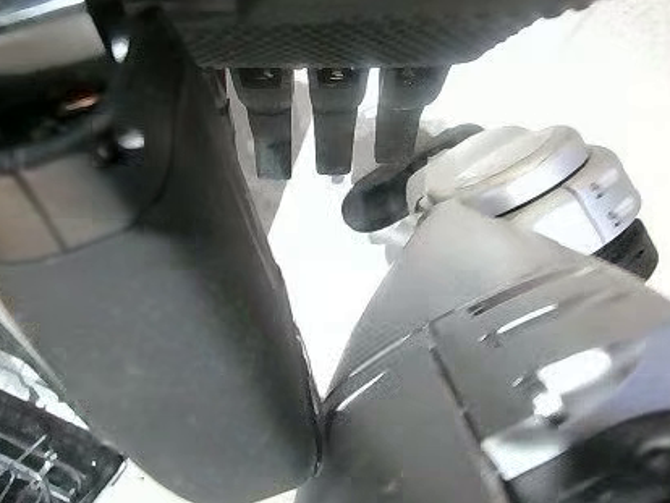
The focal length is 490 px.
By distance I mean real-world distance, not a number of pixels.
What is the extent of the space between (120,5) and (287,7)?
1.8cm

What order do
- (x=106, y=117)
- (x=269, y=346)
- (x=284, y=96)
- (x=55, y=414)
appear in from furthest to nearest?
(x=55, y=414), (x=284, y=96), (x=269, y=346), (x=106, y=117)

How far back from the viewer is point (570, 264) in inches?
4.13

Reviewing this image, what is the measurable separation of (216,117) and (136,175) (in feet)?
0.05

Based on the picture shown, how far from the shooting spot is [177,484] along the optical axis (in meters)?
0.08

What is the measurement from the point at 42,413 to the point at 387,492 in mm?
591

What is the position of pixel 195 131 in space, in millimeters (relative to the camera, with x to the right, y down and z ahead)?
(-14, -12, 50)

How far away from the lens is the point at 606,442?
0.07 meters

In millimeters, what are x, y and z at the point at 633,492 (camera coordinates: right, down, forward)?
(42, 34, 72)

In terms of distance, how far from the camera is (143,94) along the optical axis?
4.5 cm

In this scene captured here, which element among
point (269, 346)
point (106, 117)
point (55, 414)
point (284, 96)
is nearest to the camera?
point (106, 117)

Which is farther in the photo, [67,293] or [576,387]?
[576,387]

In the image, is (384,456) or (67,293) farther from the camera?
(384,456)

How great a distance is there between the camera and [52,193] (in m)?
0.04

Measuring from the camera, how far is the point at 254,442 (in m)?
0.07

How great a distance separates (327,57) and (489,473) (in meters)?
0.07

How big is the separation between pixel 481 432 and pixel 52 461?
58.5 cm

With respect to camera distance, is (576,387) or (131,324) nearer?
(131,324)

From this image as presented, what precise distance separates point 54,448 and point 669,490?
609 millimetres

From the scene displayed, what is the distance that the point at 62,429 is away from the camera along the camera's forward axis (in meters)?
0.54

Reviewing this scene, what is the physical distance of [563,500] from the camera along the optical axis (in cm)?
7.3

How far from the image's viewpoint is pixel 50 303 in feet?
0.16

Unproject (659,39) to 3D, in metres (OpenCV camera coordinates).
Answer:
(0.404, -0.264, 0.650)
